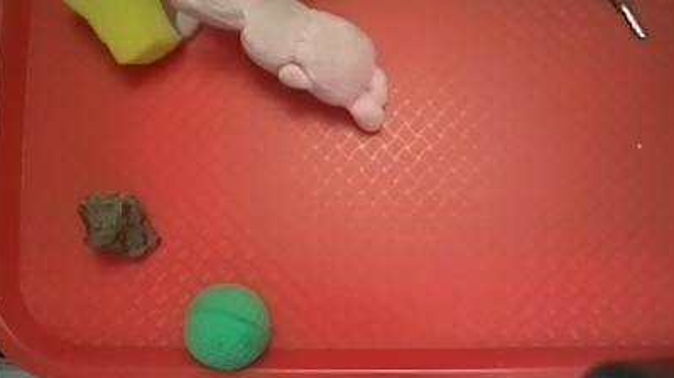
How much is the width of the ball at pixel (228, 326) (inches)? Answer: 1.5 inches
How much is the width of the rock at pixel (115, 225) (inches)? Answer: 1.2 inches
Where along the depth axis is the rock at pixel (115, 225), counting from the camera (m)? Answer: 0.245 metres
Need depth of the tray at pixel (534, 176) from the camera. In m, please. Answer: 0.279 metres
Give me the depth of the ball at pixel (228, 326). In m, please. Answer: 0.245 metres
